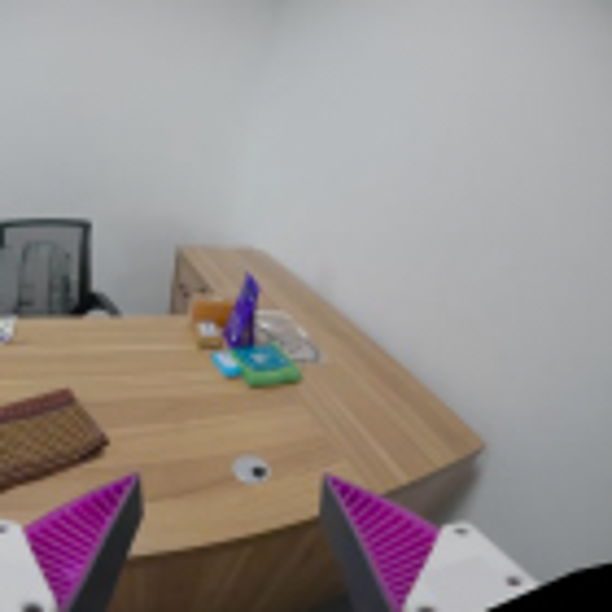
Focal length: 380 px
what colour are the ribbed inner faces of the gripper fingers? They're magenta.
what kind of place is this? an office with plain pale walls
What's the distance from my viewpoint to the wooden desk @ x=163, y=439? 630 mm
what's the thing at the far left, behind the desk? It's an office chair with a dark mesh back.
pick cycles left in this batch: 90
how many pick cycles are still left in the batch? There are 90 pick cycles left.
